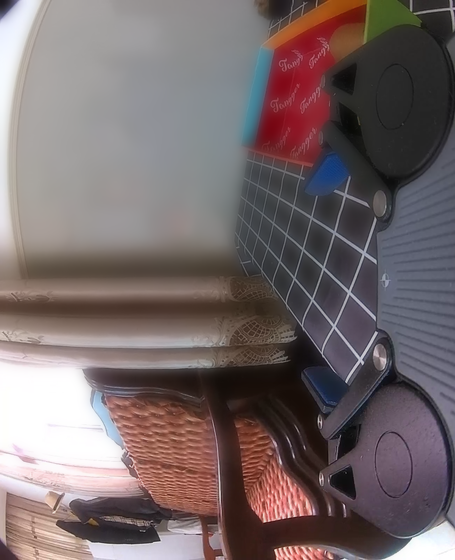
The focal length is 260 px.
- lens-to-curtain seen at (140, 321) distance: 50.0cm
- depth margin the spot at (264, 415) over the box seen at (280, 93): 28.6cm
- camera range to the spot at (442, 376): 3.7cm
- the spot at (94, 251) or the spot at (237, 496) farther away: The spot at (94, 251)
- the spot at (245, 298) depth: 58.9cm
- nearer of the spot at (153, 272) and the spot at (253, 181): The spot at (253, 181)
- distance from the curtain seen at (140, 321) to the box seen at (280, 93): 47.8cm
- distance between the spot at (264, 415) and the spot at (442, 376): 63.3cm
